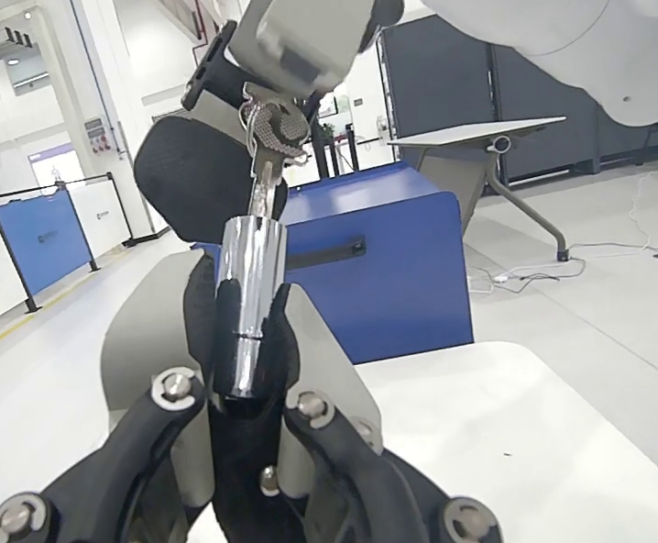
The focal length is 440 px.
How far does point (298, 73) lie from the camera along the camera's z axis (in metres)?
0.121

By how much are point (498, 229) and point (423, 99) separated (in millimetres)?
1503

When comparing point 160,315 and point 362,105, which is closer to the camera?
point 160,315

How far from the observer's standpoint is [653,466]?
0.398 m

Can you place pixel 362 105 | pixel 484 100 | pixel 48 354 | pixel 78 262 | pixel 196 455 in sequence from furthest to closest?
pixel 362 105 → pixel 78 262 → pixel 484 100 → pixel 48 354 → pixel 196 455

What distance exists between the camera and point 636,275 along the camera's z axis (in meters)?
2.238

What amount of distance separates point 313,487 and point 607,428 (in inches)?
18.45

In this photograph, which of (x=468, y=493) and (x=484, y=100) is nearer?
(x=468, y=493)

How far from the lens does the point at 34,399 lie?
205.0cm

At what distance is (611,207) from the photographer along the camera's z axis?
329.0 centimetres

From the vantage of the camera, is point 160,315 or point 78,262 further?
point 78,262

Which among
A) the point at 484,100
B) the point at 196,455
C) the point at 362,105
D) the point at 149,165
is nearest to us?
the point at 196,455

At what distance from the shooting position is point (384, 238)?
664 mm

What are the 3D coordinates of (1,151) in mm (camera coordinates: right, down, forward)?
(-4470, -1687, 5357)

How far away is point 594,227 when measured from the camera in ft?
9.794

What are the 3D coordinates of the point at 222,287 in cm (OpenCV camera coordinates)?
(-2.9, 0.4, 11.7)

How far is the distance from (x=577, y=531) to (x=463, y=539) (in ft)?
1.173

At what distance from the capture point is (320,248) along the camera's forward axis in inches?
26.40

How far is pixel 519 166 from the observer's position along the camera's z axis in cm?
428.5

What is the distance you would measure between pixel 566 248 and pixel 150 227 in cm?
544.9

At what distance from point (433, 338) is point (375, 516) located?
647 millimetres

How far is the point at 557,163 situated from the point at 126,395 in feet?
15.716

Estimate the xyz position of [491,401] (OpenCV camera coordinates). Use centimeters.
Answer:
(18.4, 14.8, 52.7)
